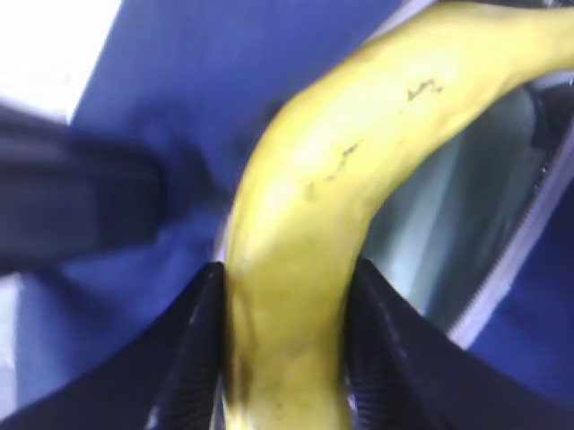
For this image, determine the depth of point (x=326, y=325).
A: 5.1 cm
B: 9.8 cm
B: 9.8 cm
Can you estimate how far point (x=286, y=409) is from point (x=376, y=321)?
A: 1.7 cm
B: 3.0 cm
B: 3.0 cm
Does point (x=286, y=409) lie beyond 6 cm of the camera?
A: No
B: Yes
B: Yes
How much distance separates the camera from point (x=278, y=208)?
A: 18.6 cm
B: 9.2 cm
C: 13.1 cm
B: 9.2 cm
Point (x=379, y=90): less than 20 cm from camera?
A: No
B: Yes
B: Yes
What depth does the camera see point (x=376, y=321) at?
A: 1.9 cm
B: 4.1 cm
C: 8.9 cm
C: 8.9 cm
Next, the distance between point (x=216, y=392) and point (x=379, y=90).
A: 8.0 cm
B: 15.4 cm
C: 29.6 cm
D: 57.0 cm
A: 8.0 cm
What's the depth to point (x=216, y=392)?
A: 23.3 cm
B: 10.7 cm
B: 10.7 cm
